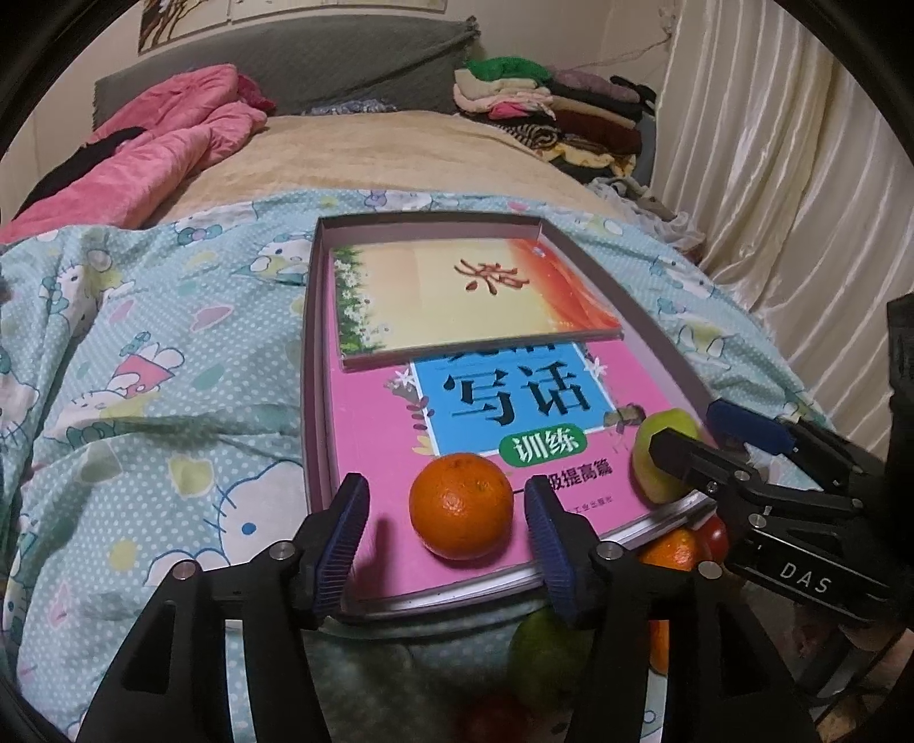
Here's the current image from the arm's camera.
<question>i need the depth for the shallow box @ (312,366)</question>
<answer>168 millimetres</answer>
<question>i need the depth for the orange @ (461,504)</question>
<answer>117 millimetres</answer>
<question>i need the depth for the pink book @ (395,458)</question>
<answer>163 millimetres</answer>
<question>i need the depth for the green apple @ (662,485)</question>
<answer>141 millimetres</answer>
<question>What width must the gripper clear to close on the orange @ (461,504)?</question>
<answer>38 millimetres</answer>
